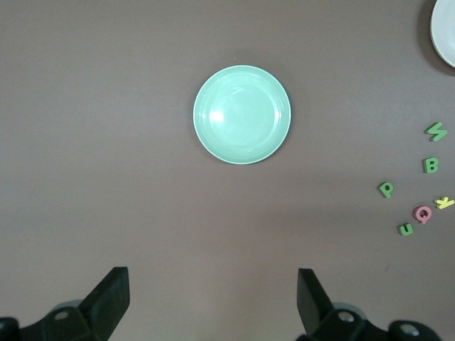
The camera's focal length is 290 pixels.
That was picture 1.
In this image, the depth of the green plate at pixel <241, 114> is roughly 0.608 m.
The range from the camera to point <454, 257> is 0.624 m.
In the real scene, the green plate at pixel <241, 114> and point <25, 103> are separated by 0.477 m, point to point.
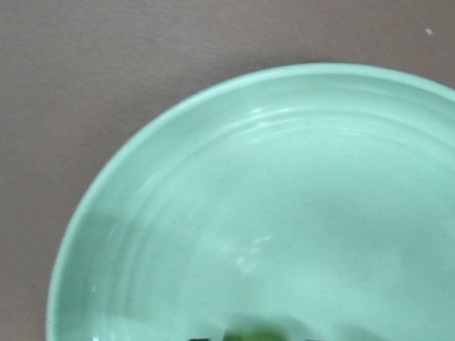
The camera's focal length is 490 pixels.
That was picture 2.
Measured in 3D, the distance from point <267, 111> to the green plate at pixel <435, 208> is 0.070 m.
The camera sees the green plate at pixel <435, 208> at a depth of 0.171 m.
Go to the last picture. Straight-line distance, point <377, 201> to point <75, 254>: 0.111 m.
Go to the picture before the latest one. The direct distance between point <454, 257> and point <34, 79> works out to 1.005 m.
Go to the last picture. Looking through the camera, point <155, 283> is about 0.193 m away.
